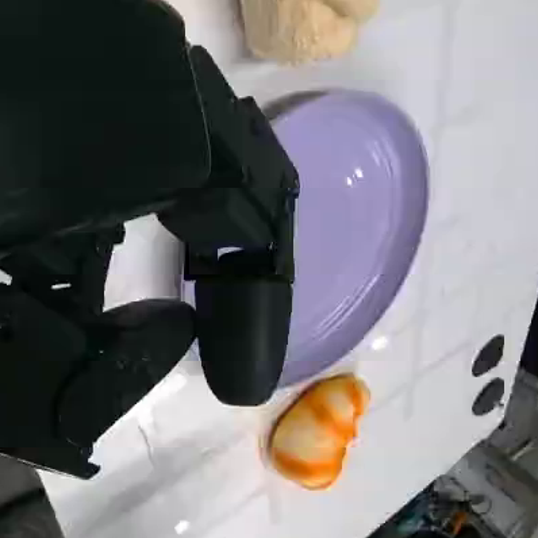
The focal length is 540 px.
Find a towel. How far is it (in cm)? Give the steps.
Location: (300, 23)
Opposite edges: (243, 29), (358, 29)
Size in the image = 358 - 243 = 115 px
Real size ≈ 5.1 cm
Distance = focal length × real size / size in the image = 540 × 5.1 / 115 = 23.9 cm
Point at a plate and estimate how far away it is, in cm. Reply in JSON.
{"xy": [354, 216], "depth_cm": 35.9}
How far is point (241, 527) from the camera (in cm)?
48.7
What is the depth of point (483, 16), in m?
0.346
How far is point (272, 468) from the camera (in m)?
0.468
